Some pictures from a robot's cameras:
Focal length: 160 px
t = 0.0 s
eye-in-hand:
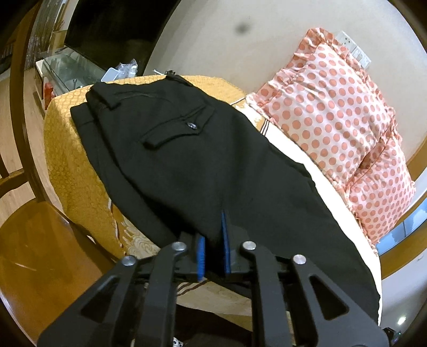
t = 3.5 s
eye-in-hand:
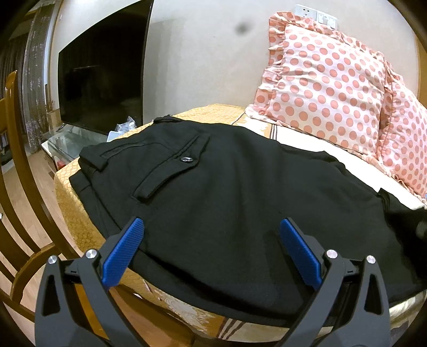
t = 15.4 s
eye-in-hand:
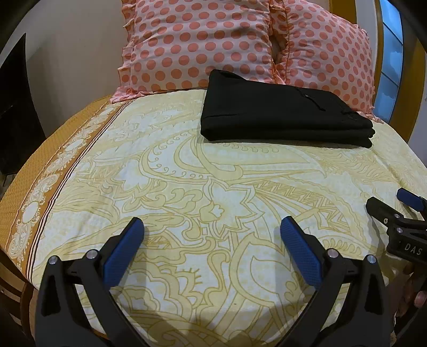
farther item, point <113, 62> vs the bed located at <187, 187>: point <113, 62>
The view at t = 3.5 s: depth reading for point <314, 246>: 72 mm
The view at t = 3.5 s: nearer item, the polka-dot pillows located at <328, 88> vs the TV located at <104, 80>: the polka-dot pillows
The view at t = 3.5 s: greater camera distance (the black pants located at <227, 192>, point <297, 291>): the black pants located at <227, 192>
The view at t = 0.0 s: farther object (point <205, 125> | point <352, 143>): point <352, 143>
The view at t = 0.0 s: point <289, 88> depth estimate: 449 mm
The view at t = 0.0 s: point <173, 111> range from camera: 180 mm
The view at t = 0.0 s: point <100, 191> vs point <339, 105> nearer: point <100, 191>
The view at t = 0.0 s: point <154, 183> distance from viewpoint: 115 mm
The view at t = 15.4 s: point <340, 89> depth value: 341 mm
